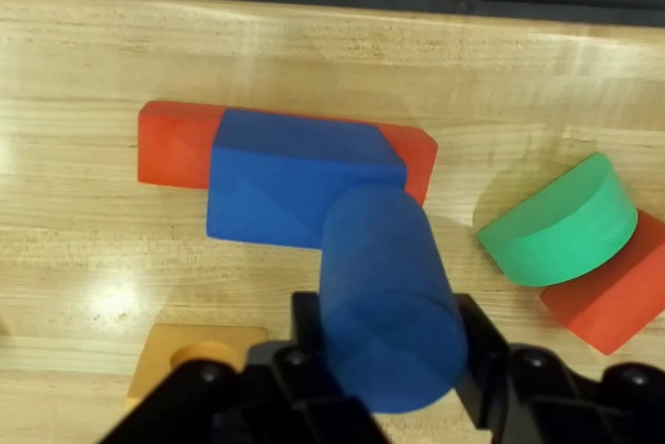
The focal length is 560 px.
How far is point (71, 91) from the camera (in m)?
0.306
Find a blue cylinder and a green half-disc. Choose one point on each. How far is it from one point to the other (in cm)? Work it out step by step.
Blue cylinder: at (392, 324), depth ≈ 14.1 cm
Green half-disc: at (563, 232), depth ≈ 29.6 cm
Difference across the image ≈ 12.4 cm
Depth difference = 29.6 - 14.1 = 15.5 cm
Distance = √(difference across the image² + depth difference²) = √(12.4² + 15.5²) = 19.8 cm
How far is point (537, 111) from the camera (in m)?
0.309
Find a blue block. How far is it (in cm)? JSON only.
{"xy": [290, 160], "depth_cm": 20.6}
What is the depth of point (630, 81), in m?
0.301
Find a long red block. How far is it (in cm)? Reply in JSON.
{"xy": [607, 302], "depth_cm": 31.6}
